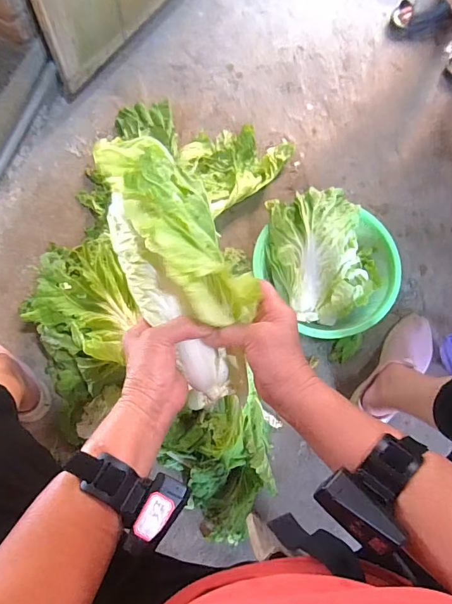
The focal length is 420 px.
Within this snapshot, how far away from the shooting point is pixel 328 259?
2.730 ft

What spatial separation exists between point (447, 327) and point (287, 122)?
604 mm

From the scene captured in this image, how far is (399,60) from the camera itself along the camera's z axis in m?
1.162

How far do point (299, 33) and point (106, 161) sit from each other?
0.972 metres

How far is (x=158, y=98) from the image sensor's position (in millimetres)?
1078

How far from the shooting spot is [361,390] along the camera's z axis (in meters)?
0.842

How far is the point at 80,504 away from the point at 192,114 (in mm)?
963

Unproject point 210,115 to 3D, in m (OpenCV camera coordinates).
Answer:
(-0.040, -0.436, 1.074)

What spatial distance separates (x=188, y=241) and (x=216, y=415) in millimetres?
505

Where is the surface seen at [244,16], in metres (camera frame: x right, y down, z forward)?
(0.044, -0.717, 1.179)

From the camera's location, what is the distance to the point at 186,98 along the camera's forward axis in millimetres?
1087

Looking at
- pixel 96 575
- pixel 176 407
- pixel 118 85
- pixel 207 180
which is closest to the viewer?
pixel 96 575

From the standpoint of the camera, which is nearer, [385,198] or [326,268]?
[326,268]

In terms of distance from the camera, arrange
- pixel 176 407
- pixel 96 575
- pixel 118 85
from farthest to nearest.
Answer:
1. pixel 118 85
2. pixel 176 407
3. pixel 96 575

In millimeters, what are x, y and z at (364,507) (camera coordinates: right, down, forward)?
(109, 163, 321)

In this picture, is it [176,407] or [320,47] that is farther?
[320,47]

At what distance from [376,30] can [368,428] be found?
45.68 inches

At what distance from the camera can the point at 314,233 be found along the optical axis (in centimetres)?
83.4

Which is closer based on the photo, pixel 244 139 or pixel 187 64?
pixel 244 139

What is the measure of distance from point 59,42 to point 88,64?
108 mm

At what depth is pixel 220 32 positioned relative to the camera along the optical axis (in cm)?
115.4

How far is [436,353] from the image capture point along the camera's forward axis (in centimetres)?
90.2

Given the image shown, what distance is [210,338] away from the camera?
42.7cm
